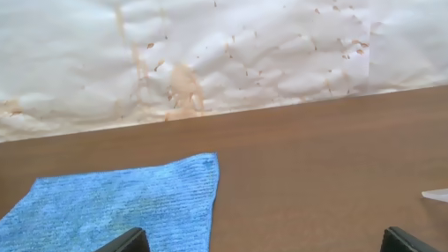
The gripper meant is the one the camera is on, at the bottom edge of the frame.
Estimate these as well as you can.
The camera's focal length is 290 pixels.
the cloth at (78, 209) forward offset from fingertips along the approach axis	21cm
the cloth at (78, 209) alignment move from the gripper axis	left 25cm, down 18cm
